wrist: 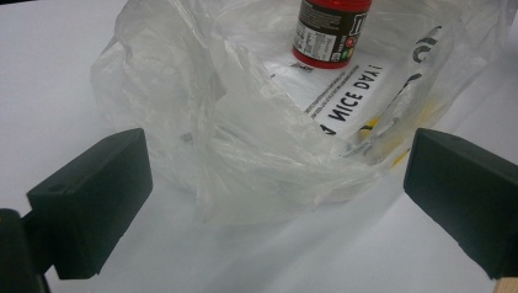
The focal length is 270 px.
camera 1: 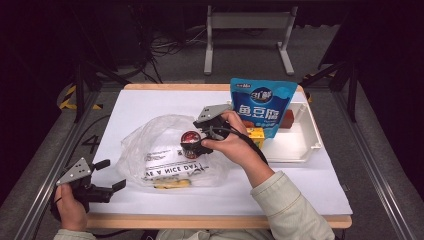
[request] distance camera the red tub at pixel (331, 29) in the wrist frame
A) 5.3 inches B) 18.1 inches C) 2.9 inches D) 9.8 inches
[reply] D)
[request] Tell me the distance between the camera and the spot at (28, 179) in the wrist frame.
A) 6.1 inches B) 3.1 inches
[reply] A)
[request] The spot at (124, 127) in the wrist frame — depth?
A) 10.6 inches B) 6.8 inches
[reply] B)
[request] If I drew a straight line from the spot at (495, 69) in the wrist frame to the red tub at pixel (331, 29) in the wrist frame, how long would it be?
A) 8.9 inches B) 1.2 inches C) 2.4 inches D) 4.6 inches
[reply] A)
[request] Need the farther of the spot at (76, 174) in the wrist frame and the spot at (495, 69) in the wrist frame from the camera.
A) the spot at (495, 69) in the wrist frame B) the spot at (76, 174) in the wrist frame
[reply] A)
